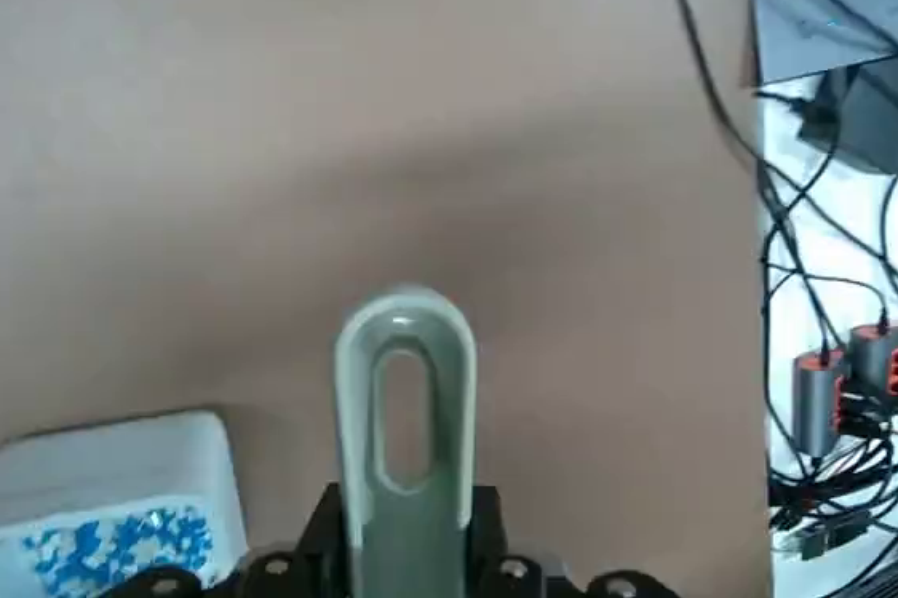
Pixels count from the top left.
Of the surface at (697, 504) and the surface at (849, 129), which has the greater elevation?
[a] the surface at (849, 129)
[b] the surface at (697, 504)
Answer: [a] the surface at (849, 129)
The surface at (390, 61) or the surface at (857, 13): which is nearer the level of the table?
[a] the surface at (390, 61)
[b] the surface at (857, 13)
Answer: [a] the surface at (390, 61)
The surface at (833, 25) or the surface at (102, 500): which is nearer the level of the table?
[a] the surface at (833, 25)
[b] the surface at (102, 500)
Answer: [a] the surface at (833, 25)
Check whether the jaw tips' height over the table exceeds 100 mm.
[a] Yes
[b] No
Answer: [a] Yes
